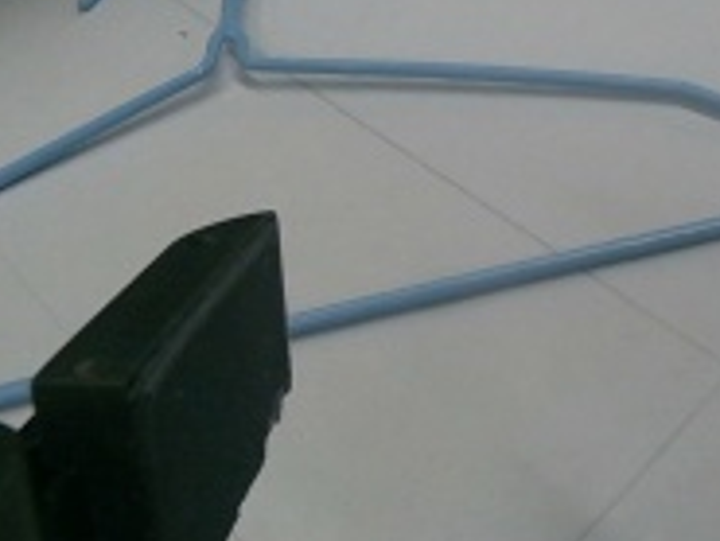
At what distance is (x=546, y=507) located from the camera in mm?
160

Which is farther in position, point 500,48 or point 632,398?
point 500,48

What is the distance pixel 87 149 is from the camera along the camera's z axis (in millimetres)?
255

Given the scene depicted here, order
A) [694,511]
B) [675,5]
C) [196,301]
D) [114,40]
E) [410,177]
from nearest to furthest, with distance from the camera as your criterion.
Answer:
[196,301]
[694,511]
[410,177]
[675,5]
[114,40]

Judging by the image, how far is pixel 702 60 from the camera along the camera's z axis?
0.227 metres

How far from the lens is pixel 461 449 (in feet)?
0.562

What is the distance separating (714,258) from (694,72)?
0.221 feet

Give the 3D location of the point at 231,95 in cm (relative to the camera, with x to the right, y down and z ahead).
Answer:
(-3.7, -5.2, 25.7)

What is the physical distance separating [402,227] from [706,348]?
3.10 inches

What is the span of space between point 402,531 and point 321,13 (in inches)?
6.85

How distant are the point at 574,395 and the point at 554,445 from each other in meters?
0.012

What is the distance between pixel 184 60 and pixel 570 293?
15.0 cm

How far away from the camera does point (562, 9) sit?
253 mm

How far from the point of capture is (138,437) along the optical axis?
2.79 inches

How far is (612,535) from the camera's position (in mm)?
154

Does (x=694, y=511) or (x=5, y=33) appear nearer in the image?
(x=694, y=511)

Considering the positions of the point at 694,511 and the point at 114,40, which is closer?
the point at 694,511

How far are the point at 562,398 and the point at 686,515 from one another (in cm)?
3.4

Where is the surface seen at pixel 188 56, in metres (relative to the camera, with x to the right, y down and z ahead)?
(-0.052, -0.067, 0.274)

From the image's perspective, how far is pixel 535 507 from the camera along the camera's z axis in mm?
161

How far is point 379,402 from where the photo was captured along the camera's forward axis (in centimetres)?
18.2

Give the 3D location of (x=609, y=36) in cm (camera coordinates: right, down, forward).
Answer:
(7.4, -7.0, 24.1)

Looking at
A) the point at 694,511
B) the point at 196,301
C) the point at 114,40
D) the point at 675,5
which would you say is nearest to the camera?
the point at 196,301
